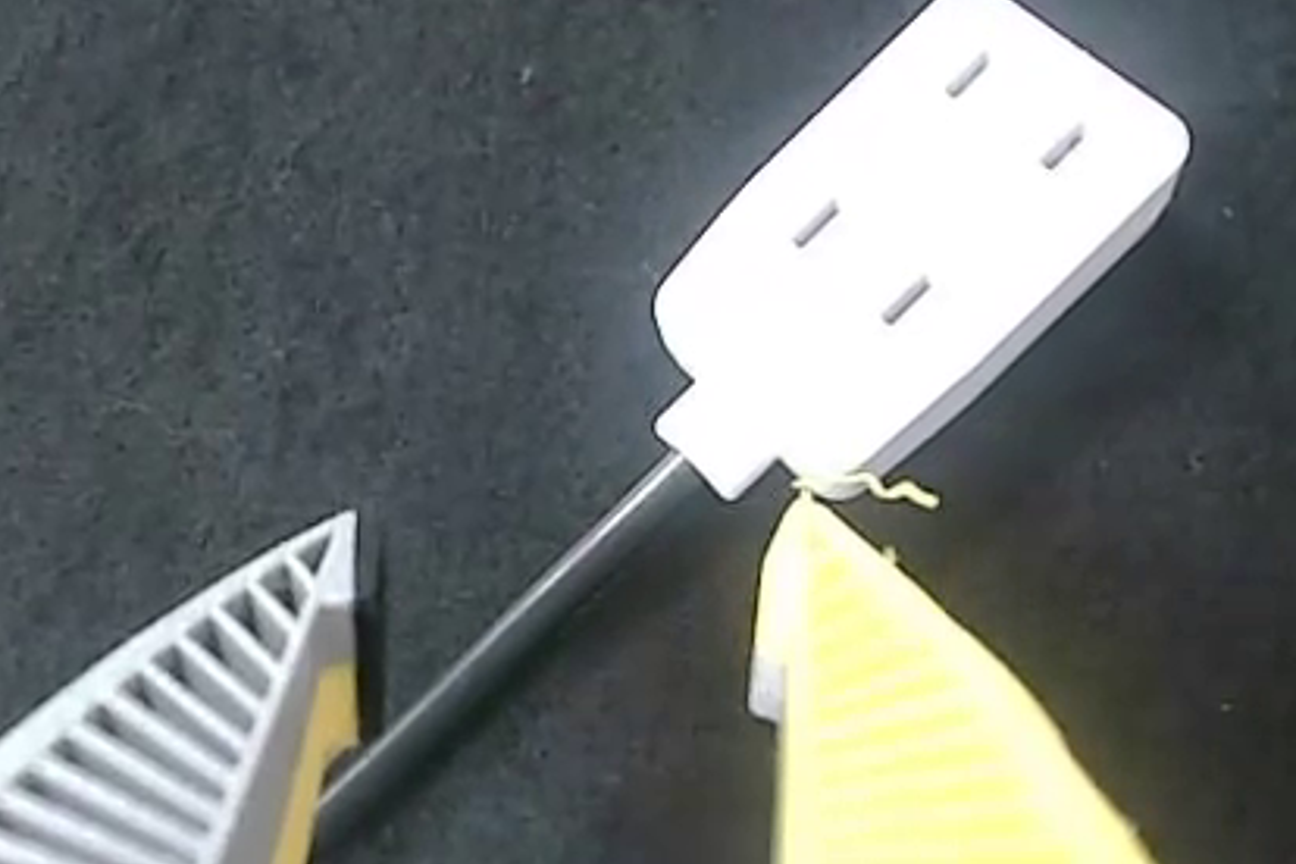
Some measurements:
**Question:** Measure the width of the white connector near <987, 167> from the image.
**Answer:** 1.2 in

**Question:** Where along the depth axis is the white connector near <987, 167>, counting from the camera?
**Answer:** 5.5 in

